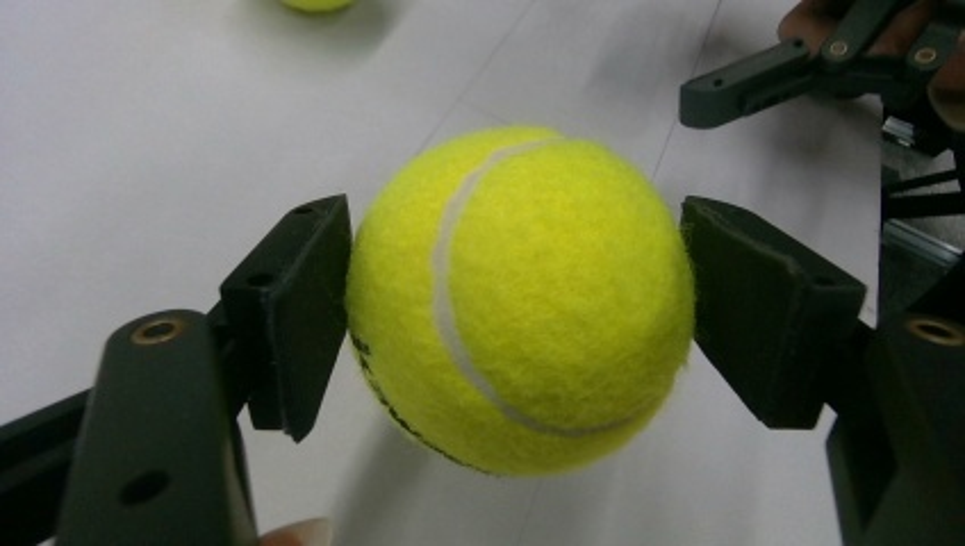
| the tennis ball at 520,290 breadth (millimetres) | 66 |
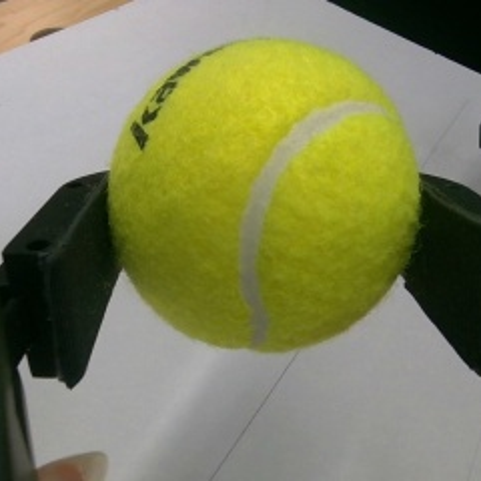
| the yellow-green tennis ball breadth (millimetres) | 65 |
